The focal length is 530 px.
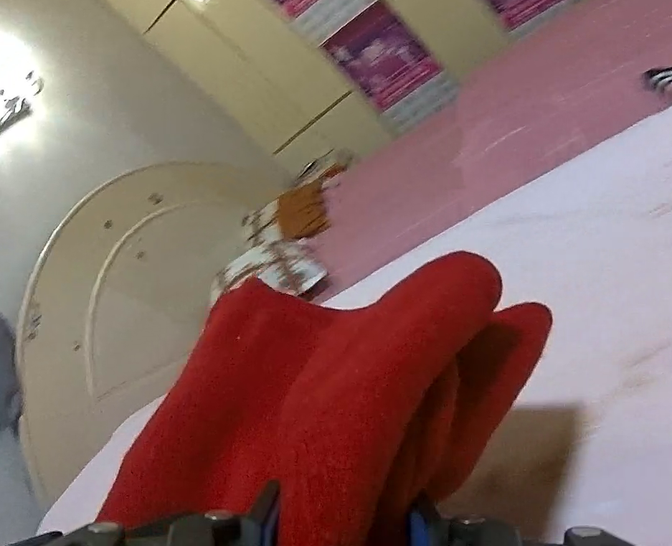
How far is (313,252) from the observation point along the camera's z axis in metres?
1.834

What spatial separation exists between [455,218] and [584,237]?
88.2 cm

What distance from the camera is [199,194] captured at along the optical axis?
84.86 inches

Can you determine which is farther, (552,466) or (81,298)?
(81,298)

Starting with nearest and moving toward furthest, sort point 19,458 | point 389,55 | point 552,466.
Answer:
point 552,466
point 19,458
point 389,55

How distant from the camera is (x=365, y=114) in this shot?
264.2 cm

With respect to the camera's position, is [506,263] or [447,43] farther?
[447,43]

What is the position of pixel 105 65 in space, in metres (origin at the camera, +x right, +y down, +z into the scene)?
(-1.058, -1.009, 2.208)

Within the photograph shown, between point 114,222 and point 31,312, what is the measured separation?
49.7 cm

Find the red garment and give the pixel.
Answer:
[353, 384]

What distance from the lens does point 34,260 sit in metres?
1.504

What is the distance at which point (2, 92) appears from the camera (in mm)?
1527

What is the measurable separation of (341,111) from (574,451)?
2.592m

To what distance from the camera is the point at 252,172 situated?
99.99 inches

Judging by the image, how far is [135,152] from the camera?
210.0 centimetres

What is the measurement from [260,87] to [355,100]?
489 mm

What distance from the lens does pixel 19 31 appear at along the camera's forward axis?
1.873 metres

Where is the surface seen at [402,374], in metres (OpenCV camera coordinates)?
(0.017, 0.026, 0.134)
